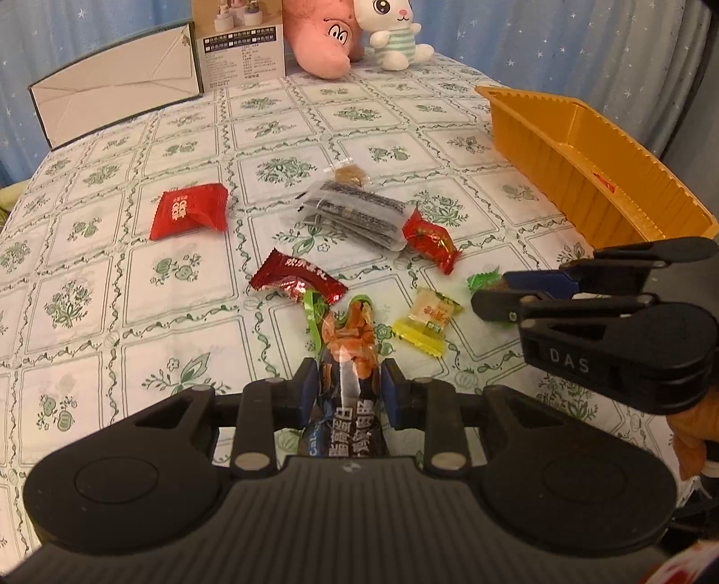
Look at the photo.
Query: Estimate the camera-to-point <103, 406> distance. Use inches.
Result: About 5.8 inches
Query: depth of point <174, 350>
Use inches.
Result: About 6.9 inches
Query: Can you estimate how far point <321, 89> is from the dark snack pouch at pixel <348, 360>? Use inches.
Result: About 16.0 inches
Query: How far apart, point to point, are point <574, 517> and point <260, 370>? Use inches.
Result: About 6.4 inches
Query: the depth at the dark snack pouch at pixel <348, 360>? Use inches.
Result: About 5.6 inches
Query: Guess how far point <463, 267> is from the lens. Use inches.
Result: About 8.8 inches
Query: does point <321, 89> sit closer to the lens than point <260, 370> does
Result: No
